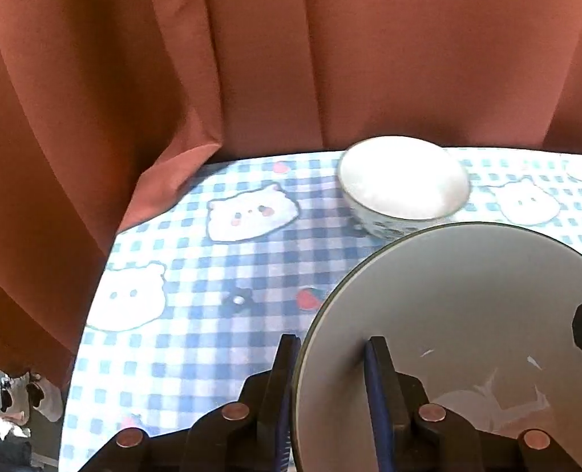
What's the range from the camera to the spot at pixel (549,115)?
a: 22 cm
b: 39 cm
b: 39 cm
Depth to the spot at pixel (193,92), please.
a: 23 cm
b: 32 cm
b: 32 cm
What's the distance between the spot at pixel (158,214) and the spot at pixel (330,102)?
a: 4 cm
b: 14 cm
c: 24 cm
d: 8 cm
c: 24 cm
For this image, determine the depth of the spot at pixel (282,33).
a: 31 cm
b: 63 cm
a: 31 cm
